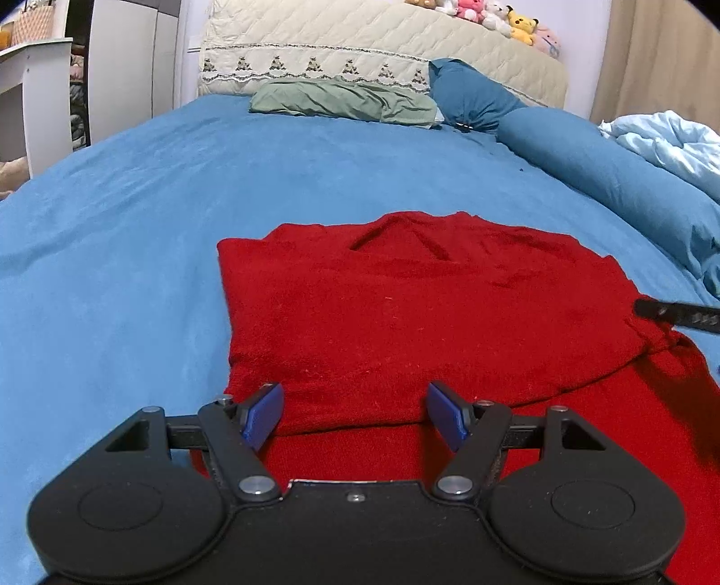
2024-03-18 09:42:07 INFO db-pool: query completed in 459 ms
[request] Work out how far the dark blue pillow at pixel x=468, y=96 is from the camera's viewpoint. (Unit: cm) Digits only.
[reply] 113.5
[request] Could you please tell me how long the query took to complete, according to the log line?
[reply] 459 ms
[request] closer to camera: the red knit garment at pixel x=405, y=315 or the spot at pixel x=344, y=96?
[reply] red knit garment at pixel x=405, y=315
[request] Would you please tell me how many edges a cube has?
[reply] 12 edges
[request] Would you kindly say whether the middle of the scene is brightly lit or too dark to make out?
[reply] Well lit and easy to see
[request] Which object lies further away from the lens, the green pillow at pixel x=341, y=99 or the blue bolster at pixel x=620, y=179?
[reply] green pillow
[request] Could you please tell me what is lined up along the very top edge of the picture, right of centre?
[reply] Small plush toys
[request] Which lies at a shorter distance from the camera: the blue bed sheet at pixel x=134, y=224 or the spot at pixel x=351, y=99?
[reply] blue bed sheet at pixel x=134, y=224
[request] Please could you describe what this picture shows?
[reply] A black gripper with blue pads is in front of a folded red cloth on a bed with a blue sheet, with pillows, a cream padded headboard and soft toys behind.
